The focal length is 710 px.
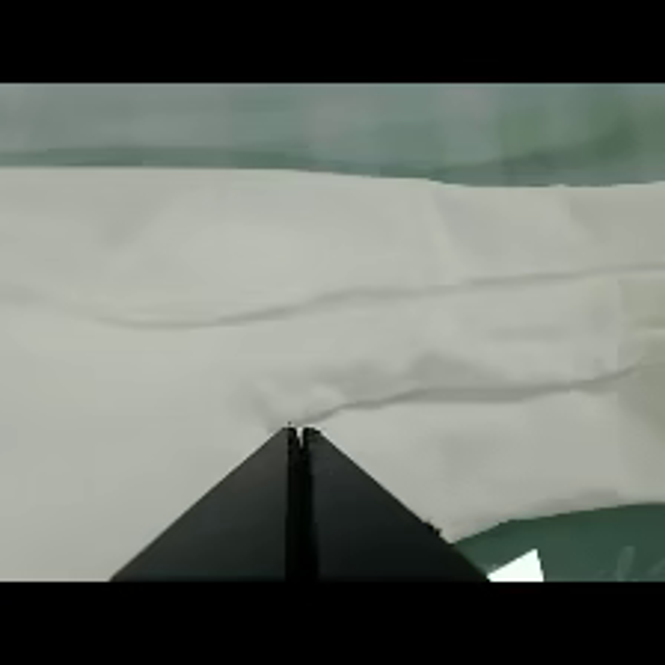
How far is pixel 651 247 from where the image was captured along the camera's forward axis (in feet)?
1.44

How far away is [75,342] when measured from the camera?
10.27 inches

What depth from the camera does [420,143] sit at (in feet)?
1.14

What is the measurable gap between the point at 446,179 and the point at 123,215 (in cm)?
16.8

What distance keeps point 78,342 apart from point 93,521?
0.07 meters

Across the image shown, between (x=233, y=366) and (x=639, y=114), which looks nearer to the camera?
(x=233, y=366)

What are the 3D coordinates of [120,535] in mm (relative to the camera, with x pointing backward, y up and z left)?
(-266, -72, 71)

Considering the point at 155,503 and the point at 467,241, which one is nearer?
the point at 155,503

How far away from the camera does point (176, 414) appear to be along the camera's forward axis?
28.0cm

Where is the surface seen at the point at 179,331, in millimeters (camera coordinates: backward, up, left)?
(-282, 5, 51)

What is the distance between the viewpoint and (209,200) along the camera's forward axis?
29.0 centimetres

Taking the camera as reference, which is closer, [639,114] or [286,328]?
[286,328]

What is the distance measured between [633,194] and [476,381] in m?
0.17

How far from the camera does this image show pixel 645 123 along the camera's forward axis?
44.5cm

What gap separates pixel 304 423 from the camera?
31.2 centimetres

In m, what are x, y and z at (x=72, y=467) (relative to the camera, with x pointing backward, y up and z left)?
(-0.259, -0.045, 0.086)

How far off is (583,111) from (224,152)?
0.774 feet

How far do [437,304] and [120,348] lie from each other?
15.9cm

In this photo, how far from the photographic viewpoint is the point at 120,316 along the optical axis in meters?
0.27

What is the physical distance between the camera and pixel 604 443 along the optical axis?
408 mm

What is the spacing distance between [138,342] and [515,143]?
23.5 cm
